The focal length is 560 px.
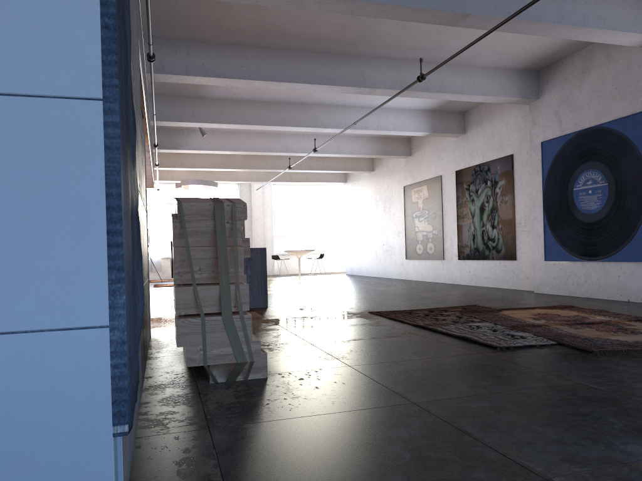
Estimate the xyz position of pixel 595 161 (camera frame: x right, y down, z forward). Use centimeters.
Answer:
(390, -142, 864)

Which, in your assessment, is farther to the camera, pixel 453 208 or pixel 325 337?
pixel 453 208

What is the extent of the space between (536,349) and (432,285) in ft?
27.5

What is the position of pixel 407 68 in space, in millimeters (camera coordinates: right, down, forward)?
(1035, -3026, 9119)

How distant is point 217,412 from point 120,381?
1.36 m

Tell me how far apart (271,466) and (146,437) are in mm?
760

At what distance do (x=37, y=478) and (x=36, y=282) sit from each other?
0.58 meters

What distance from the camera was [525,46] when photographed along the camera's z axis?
865 centimetres

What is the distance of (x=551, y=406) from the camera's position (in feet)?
9.58

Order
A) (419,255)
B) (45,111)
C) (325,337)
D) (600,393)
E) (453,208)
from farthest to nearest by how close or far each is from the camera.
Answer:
(419,255) → (453,208) → (325,337) → (600,393) → (45,111)

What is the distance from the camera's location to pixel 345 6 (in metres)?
5.92

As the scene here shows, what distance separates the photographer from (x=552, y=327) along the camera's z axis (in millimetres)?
5483

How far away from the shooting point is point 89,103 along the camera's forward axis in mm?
1702

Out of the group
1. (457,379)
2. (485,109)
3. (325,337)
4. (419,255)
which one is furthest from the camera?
(419,255)

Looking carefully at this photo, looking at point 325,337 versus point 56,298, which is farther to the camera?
point 325,337

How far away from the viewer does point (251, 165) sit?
17.0m

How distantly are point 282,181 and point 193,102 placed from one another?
9.37m

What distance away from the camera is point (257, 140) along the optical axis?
1415 cm

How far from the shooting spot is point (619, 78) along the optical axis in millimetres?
8155

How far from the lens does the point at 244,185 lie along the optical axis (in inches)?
885

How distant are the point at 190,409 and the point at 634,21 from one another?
6994 mm

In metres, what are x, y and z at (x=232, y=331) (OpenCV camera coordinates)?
(-0.71, 0.50, 3.51)

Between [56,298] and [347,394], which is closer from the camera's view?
[56,298]
